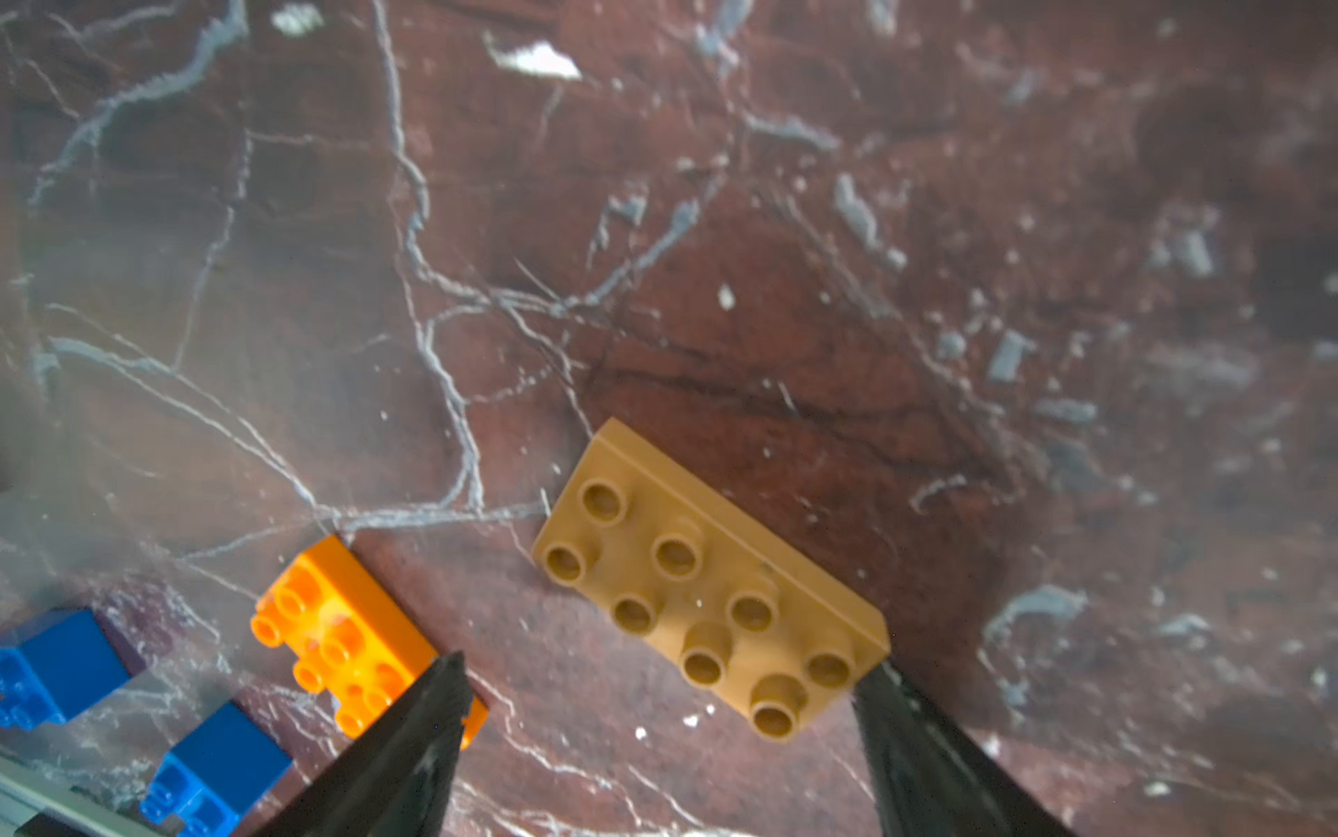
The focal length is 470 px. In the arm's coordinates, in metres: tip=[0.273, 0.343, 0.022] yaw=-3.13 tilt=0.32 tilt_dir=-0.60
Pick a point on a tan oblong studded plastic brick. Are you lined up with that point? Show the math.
Tan oblong studded plastic brick: at (713, 602)
Where the gripper would land: (663, 673)
Gap right in the image ≈ 0.009 m
Gap up in the image ≈ 0.018 m
Image right, in the arm's axes = (cos(yaw), sin(yaw)) = (cos(-3.13), sin(-3.13)) = (-1.000, -0.012)
Image up, in the arm's axes = (-sin(yaw), cos(yaw)) = (0.012, -1.000)
Move = gap right · image right + gap up · image up = 0.009 · (-1.000, -0.012) + 0.018 · (0.012, -1.000) = (-0.009, -0.018) m
Target = tip + move = (0.273, 0.343) + (-0.009, -0.018) = (0.264, 0.325) m
Distance to move = √((-0.009)² + (-0.018)²) = 0.02012 m
Lined up (within 0.02 m)? 0.02012 ≥ 0.02, so no
